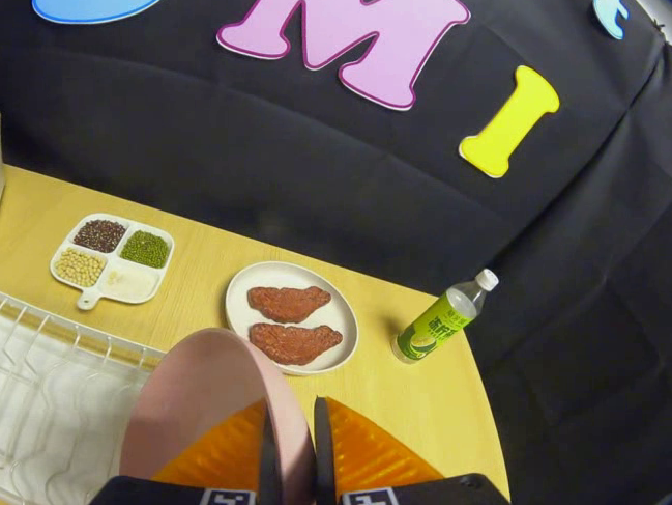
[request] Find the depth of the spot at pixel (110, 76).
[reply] It's about 36.3 centimeters away.
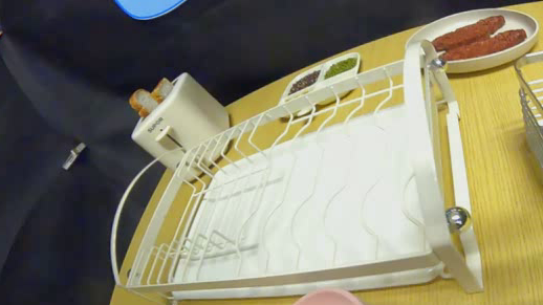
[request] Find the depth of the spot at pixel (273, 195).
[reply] It's about 42.1 centimeters away.
